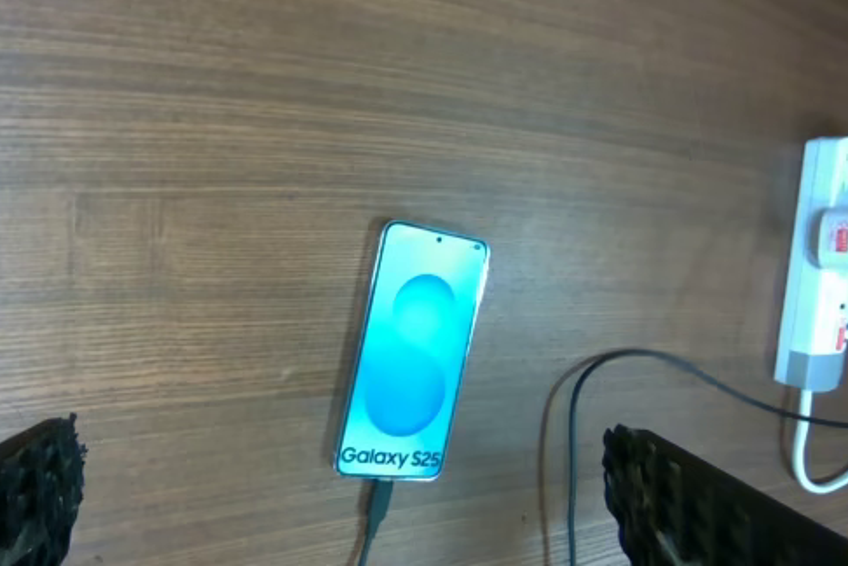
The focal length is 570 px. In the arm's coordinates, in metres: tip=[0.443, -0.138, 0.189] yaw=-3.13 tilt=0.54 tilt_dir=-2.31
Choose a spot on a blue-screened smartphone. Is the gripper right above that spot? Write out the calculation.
Blue-screened smartphone: pixel (430, 271)
Spot straight below the gripper: (199, 291)
Offset right in the picture ≈ 0.127 m
Offset up in the picture ≈ 0.007 m
Picture right, in the arm's axes = (cos(yaw), sin(yaw)) = (cos(-3.13), sin(-3.13)) = (-1.000, -0.012)
Picture up, in the arm's axes = (-sin(yaw), cos(yaw)) = (0.012, -1.000)
Move = offset right × picture right + offset up × picture up = 0.127 × (-1.000, -0.012) + 0.007 × (0.012, -1.000) = (-0.127, -0.009) m
Goal = tip + move = (0.443, -0.138) + (-0.127, -0.009) = (0.316, -0.147) m
Length of the move = √((-0.127)² + (-0.009)²) = 0.127 m
Lined up (within 0.02 m)? 0.127 ≥ 0.02, so no
